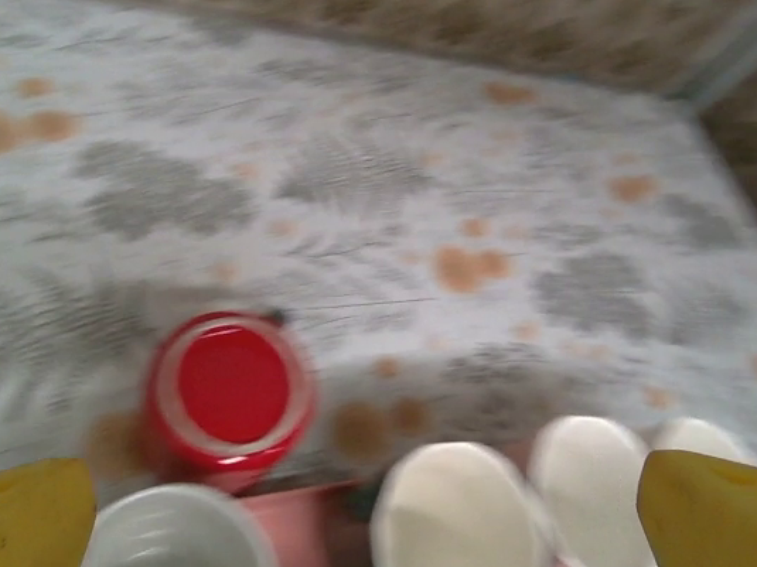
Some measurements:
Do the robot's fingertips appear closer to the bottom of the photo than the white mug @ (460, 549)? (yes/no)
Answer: No
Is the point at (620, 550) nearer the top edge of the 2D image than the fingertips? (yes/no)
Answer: No
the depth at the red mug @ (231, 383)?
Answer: 26.8 cm
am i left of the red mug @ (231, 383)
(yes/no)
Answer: No
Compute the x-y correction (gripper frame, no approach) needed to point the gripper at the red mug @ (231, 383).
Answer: 6.2 cm to the left / 9.2 cm down
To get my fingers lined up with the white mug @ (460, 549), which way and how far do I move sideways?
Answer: 5.0 cm to the right
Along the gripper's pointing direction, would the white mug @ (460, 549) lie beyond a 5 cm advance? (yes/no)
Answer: Yes
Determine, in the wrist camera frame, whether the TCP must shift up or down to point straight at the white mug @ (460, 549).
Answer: Down
